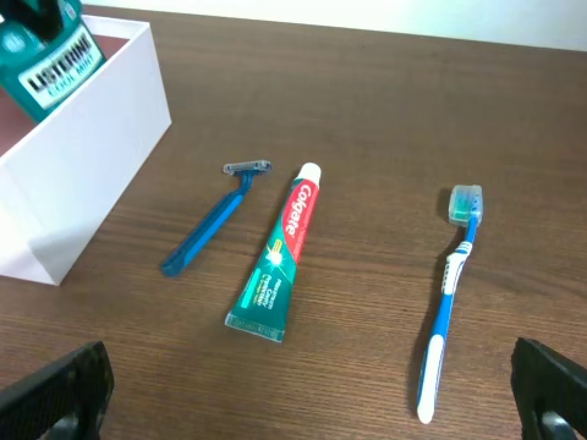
(1) Measure how far the blue razor at pixel (245, 170) is from the gripper's fingertips. Use inches.
Solution: 10.0
(2) distance left right from fingers to the blue toothbrush at pixel (465, 213) in inches? Positive means right.
Solution: +4.8
(3) sideways move needed to align with the toothpaste tube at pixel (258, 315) in inches? Use signs: + is right.
Solution: -1.1
